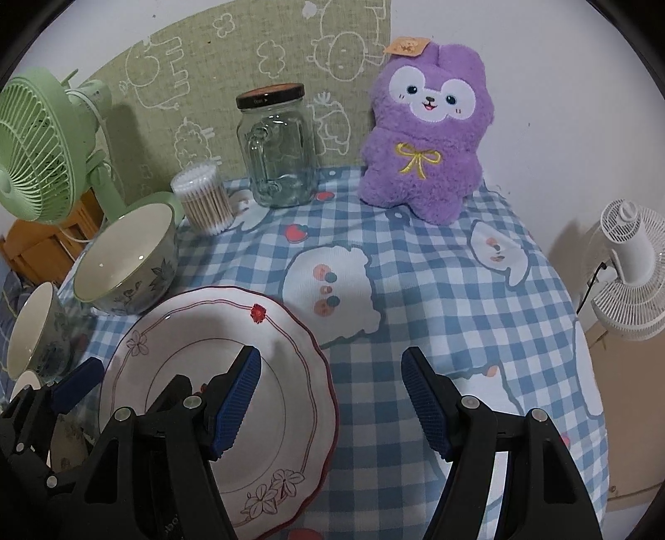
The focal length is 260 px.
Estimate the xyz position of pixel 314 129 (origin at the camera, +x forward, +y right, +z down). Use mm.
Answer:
(297, -21, -210)

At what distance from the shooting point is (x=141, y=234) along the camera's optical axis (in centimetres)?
21.1

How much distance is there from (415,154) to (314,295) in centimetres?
16.6

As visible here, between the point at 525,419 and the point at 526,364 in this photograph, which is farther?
the point at 526,364

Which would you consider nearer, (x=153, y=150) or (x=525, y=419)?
(x=525, y=419)

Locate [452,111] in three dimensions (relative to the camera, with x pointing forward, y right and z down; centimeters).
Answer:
(18.4, 11.8, -16.8)

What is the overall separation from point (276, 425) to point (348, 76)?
0.363 metres

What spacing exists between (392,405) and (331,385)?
4.9 centimetres

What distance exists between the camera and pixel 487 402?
14.0cm

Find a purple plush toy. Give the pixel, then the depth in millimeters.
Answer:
(428,137), 199 millimeters

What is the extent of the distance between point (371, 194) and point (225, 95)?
23.9 centimetres

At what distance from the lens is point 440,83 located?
0.578 ft

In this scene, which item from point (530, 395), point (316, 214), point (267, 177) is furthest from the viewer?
point (316, 214)

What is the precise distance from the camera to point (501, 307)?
18.4 cm

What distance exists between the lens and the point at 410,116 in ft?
0.646

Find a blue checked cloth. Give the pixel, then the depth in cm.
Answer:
[416,291], 20.0 cm

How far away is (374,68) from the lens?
227mm

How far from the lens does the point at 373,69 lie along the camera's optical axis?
0.227 metres

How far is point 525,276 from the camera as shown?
0.198 m
